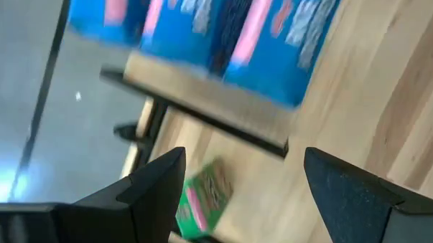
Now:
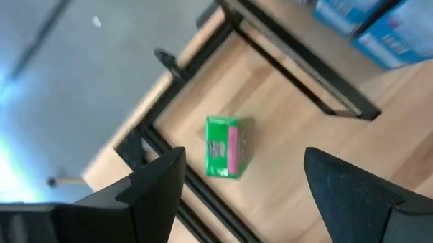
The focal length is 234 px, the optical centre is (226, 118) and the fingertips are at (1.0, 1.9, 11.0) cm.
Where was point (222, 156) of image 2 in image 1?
[190, 216]
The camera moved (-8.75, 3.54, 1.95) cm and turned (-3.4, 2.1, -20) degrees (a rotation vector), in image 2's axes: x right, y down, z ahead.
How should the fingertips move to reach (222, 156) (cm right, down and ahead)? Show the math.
Same point in image 1: (190, 216)
Lens distortion: small
Without the rotation = (190, 216) rotated by (3.4, -2.1, 20) degrees = (153, 182)
Parallax in x = 153 − 222 = -69 px
Pixels from centre = 153 − 226 = -73 px
Depth = (focal length × move right − pixels from centre × move ahead) ÷ parallax = (234 × (-8.75) − (-73) × 1.95) ÷ (-69) = (-2047.5 − (-142.35)) ÷ (-69) = -1905.15 ÷ (-69) = 27.6 cm
Right of the camera = (x − centre x) × depth ÷ focal length = (222 − 226) × 27.6 ÷ 234 = -0.5 cm
Down from the camera = (y − centre y) × depth ÷ focal length = (156 − 118) × 27.6 ÷ 234 = 4.5 cm
From the fingertips = (right, down, depth) − fingertips = (-0.5, 4.5, 27.6) − (1.0, 1.9, 11.0) = (-1.5, 2.6, 16.6) cm
Would the fingertips close on that exact spot? no
